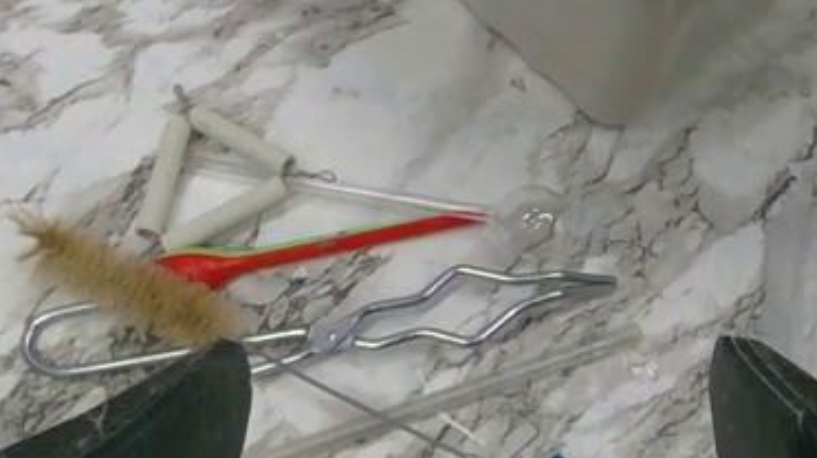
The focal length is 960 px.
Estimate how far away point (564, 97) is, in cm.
44.1
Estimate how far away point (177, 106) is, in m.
0.424
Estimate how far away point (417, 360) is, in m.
0.386
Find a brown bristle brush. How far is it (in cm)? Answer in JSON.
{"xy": [122, 282], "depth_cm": 36.9}
